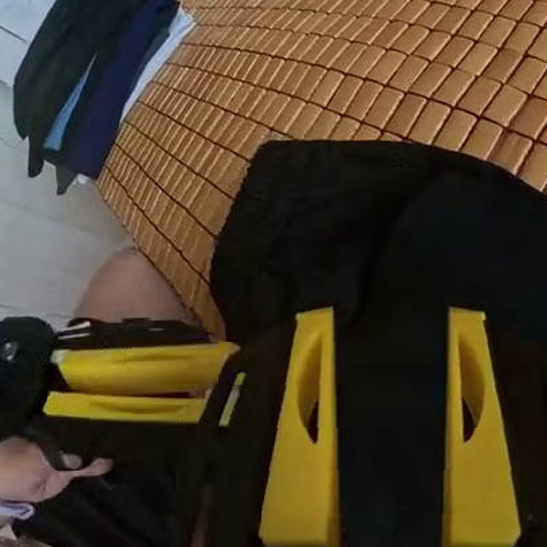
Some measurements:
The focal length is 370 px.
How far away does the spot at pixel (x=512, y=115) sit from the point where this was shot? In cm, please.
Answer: 23.1 cm or so.
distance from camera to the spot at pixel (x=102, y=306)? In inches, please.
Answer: Maybe 17.3 in.
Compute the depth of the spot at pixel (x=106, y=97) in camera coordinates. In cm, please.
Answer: Depth: 57.5 cm.
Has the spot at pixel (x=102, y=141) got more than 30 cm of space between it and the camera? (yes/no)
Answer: yes
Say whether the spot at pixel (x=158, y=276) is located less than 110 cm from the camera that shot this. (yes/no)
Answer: yes
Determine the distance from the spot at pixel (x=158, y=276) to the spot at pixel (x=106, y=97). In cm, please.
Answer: Roughly 33.8 cm in a straight line.
